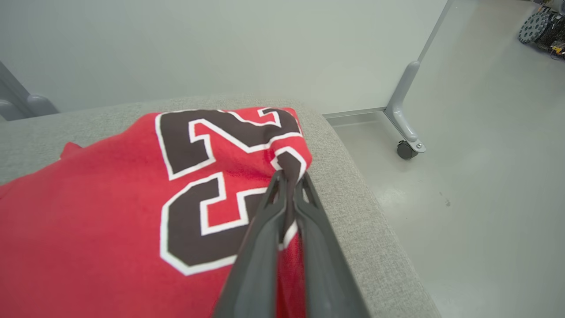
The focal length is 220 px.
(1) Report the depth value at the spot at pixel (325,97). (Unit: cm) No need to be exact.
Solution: 68 centimeters
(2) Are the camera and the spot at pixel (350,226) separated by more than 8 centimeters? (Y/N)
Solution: Y
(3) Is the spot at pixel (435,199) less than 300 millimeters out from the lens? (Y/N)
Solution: N
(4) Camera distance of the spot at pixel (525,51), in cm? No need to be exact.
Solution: 137 centimeters
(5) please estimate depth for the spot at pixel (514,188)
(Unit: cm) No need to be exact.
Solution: 64 centimeters
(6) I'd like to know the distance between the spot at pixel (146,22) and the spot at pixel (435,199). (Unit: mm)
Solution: 787 millimeters
